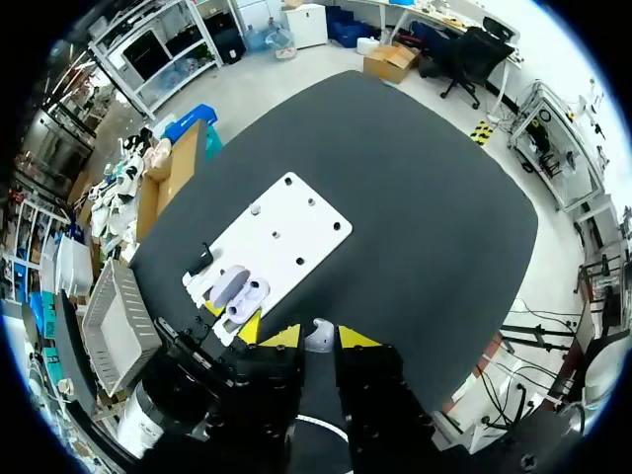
Work out how far the spot at (434, 205) is from the camera's viewpoint. In meters, please. approximately 0.336 meters
Work out how far the spot at (413, 325) is from the camera's viewpoint. In meters, please. approximately 0.297 meters
Work out how far the spot at (235, 271) is from the camera's viewpoint. In meters, please. approximately 0.164 meters
